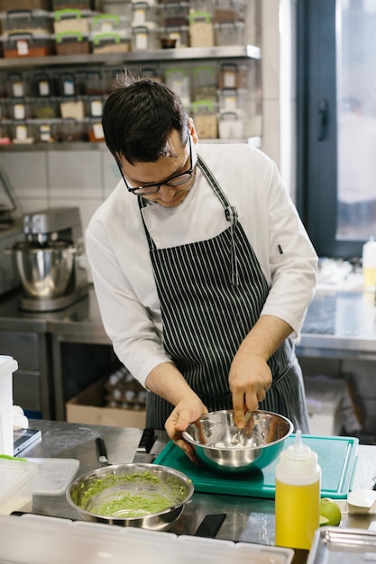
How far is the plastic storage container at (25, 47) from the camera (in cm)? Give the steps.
Edges: (2, 46), (54, 44)
Physical size ≈ 22.0 cm
Size in the image = √((54 − 2)² + (46 − 44)²) = 52 px
Focal length ≈ 770 px
Distance = focal length × physical size ÷ size in the image = 770 × 22.0 ÷ 52 = 325.8 cm
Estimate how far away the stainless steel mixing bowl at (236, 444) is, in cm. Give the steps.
Edges: (182, 434), (291, 434)
Physical size ≈ 23.5 cm
Size in the image = 291 − 182 = 109 px
Distance = focal length × physical size ÷ size in the image = 770 × 23.5 ÷ 109 = 166.0 cm
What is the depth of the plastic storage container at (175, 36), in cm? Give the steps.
Edges: (161, 38), (189, 38)
Physical size ≈ 11.3 cm
Size in the image = 189 − 161 = 28 px
Distance = focal length × physical size ÷ size in the image = 770 × 11.3 ÷ 28 = 310.8 cm
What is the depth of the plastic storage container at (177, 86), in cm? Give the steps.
Edges: (184, 69), (185, 108)
Physical size ≈ 16.2 cm
Size in the image = √((185 − 184)² + (108 − 69)²) = 39 px
Distance = focal length × physical size ÷ size in the image = 770 × 16.2 ÷ 39 = 319.8 cm
